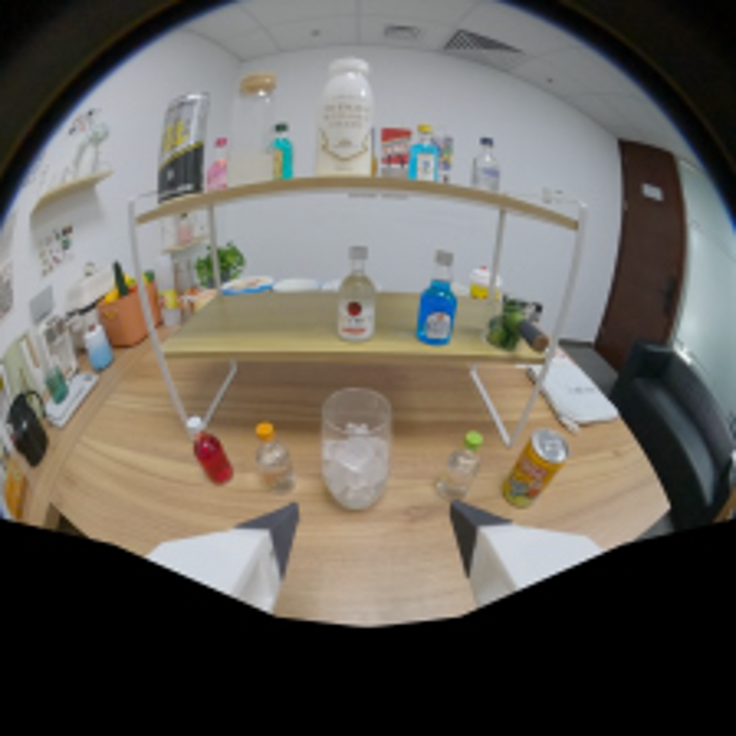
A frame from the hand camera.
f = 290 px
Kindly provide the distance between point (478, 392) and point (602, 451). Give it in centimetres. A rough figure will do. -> 27 centimetres
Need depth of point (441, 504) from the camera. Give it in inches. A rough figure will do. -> 12 inches
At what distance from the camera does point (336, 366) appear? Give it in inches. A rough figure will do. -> 22 inches
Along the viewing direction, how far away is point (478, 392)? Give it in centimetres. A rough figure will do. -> 50 centimetres
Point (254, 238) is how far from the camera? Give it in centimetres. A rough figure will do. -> 182 centimetres
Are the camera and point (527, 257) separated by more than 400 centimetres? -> No
